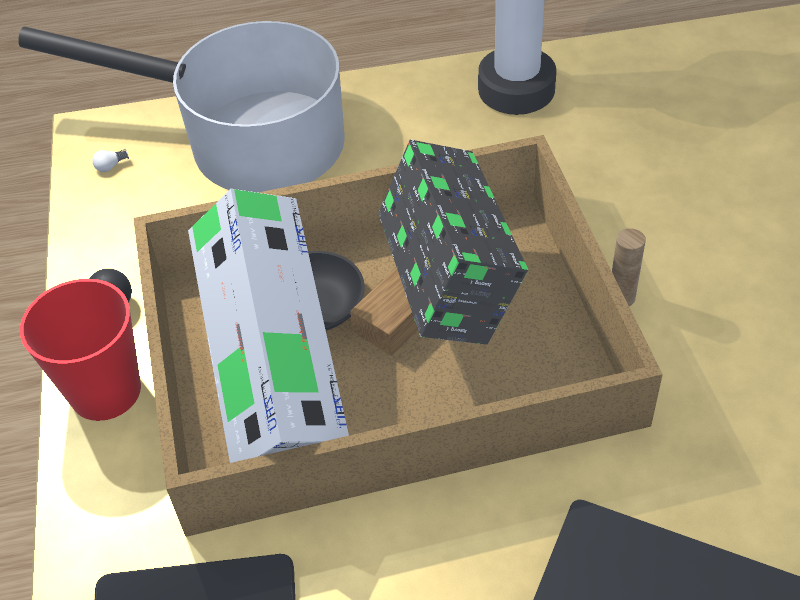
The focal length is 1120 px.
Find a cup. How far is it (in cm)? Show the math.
Pixel: (81, 333)
Edges: (49, 289), (136, 400)
Size in the image = √((136 - 49)² + (400 - 289)²) = 141 px
Real size ≈ 12.3 cm
Distance from the camera = focal length · real size / size in the image = 1120 · 12.3 / 141 = 97.7 cm
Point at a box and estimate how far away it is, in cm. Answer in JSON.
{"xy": [450, 244], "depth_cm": 90.2}
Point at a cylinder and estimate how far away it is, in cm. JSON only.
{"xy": [628, 261], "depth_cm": 98.9}
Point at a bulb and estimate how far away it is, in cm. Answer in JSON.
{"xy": [108, 159], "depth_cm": 117.8}
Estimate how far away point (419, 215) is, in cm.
96.6
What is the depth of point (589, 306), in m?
1.020
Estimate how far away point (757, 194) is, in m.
1.124
